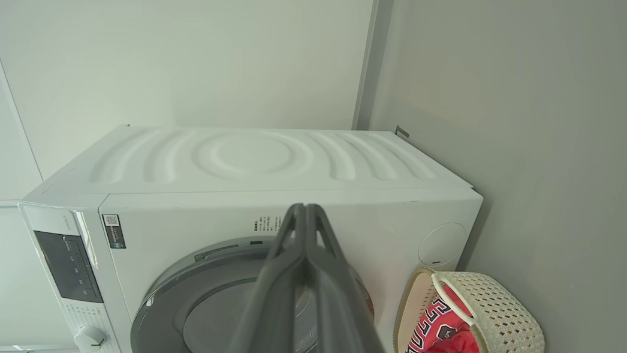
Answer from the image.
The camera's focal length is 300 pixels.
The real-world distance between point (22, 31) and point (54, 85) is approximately 13.8 cm.
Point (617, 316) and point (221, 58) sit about 89.5 cm from each other.
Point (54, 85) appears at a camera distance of 71.9 cm.
